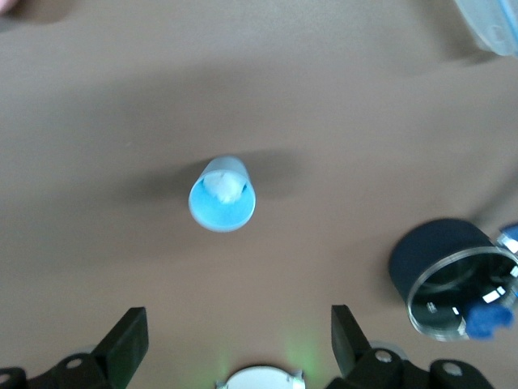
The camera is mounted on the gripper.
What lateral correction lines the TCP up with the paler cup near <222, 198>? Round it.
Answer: left: 0.04 m
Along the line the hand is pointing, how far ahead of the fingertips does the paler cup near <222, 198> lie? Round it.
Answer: 0.27 m
